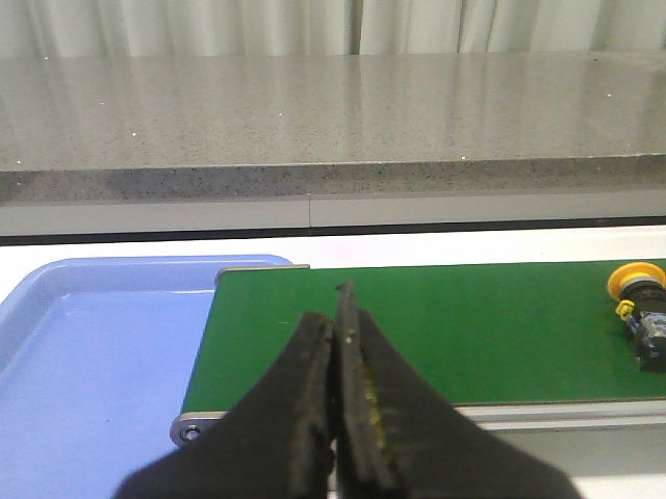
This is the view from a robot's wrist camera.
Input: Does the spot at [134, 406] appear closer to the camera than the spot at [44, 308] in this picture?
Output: Yep
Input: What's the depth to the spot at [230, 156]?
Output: 59.1 cm
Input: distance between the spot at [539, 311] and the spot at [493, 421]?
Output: 10.6 cm
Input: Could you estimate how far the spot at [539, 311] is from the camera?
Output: 38.4 cm
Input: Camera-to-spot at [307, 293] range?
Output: 40.6 cm
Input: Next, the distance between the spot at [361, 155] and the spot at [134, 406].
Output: 35.3 cm
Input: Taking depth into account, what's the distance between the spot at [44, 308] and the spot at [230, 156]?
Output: 24.4 cm
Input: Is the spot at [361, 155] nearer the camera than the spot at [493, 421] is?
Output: Nope
